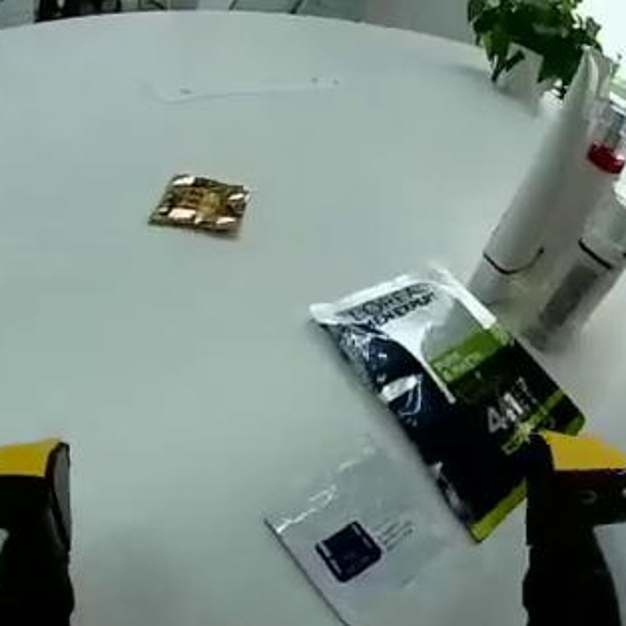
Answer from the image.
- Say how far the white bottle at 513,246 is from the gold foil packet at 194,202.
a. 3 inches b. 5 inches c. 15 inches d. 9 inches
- d
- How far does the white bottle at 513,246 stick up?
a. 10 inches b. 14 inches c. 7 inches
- c
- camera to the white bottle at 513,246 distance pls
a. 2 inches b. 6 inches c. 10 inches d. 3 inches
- c
